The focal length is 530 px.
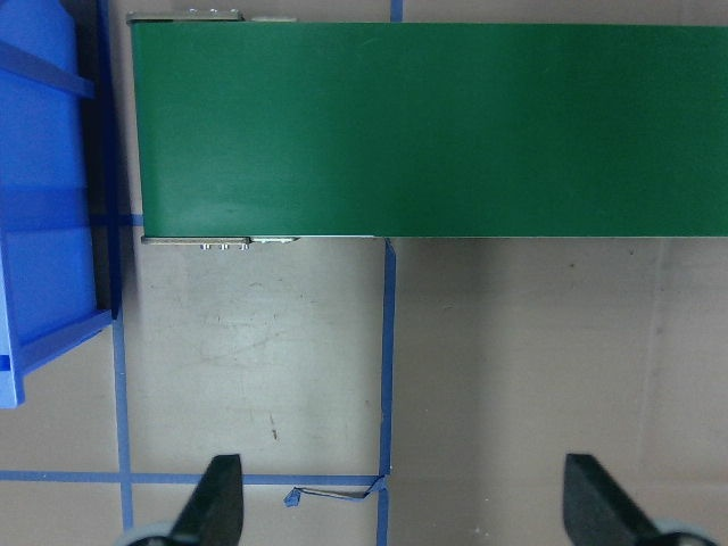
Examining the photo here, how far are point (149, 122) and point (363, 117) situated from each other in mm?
152

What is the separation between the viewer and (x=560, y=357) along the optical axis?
0.48 m

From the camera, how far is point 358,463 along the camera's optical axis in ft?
1.62

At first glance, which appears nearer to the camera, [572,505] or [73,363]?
[572,505]

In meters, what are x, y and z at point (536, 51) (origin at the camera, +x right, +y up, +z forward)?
(0.120, 0.159, 0.374)

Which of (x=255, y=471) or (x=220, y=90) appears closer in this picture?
(x=220, y=90)

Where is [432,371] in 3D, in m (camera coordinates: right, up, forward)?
(0.060, -0.088, 0.481)

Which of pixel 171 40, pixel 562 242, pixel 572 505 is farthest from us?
pixel 562 242

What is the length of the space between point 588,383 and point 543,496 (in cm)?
11.7

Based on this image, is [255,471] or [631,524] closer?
[631,524]

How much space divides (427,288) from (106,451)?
33.1 cm

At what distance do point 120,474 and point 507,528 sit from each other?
0.37 metres

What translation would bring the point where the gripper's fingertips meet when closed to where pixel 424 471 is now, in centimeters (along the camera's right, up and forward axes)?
(4.2, -12.7, 33.5)

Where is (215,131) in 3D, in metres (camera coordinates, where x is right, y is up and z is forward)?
(-0.108, 0.103, 0.377)

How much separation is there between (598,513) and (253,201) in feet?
1.03

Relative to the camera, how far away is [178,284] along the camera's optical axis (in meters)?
0.46

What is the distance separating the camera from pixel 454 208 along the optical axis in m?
0.39

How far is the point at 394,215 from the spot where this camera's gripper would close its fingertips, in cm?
25.0

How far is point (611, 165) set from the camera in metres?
0.39

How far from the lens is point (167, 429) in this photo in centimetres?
48.4

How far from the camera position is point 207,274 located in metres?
0.46

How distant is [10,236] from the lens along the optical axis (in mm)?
339

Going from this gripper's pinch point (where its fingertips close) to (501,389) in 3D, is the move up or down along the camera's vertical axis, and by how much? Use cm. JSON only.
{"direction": "down", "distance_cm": 4.8}

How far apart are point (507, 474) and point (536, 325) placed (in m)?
0.15

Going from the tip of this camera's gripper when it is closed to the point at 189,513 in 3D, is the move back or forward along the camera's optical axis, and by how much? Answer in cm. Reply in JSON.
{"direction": "back", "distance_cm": 4.6}

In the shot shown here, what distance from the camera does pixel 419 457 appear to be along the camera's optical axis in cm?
49.3

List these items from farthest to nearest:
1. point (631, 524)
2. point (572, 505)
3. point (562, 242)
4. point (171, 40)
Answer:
point (562, 242) → point (171, 40) → point (572, 505) → point (631, 524)
